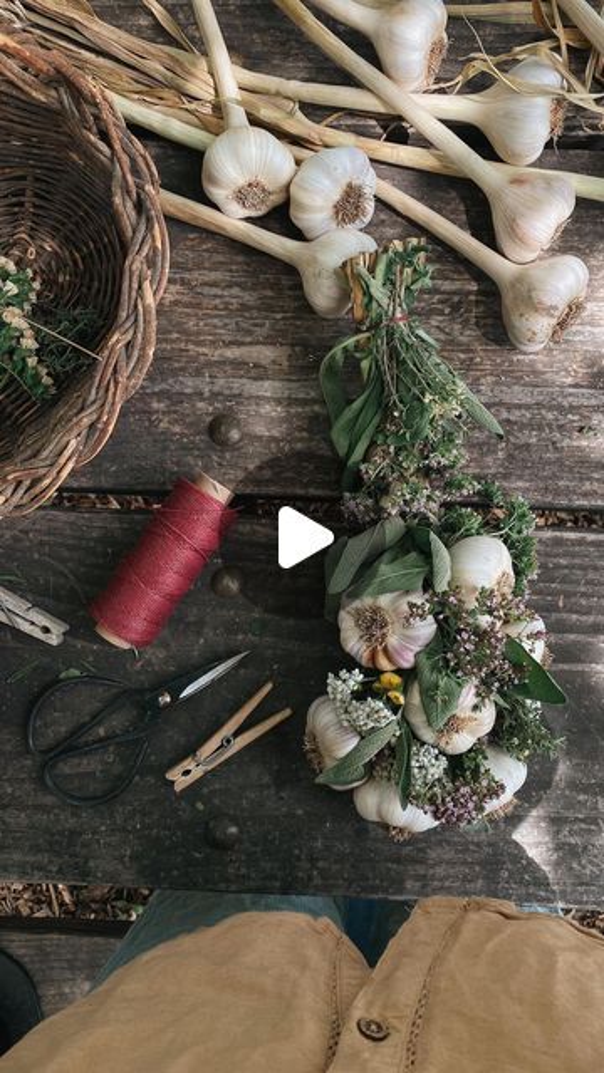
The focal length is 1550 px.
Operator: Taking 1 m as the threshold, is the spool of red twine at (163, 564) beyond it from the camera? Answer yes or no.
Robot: no
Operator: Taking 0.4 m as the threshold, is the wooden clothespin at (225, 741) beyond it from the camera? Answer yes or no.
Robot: yes
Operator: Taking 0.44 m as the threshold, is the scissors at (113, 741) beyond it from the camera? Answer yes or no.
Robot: yes
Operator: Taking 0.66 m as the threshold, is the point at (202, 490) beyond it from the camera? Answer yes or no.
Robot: yes
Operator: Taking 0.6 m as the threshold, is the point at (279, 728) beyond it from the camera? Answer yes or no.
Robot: yes
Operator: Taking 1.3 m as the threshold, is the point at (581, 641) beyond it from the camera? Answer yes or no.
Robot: no
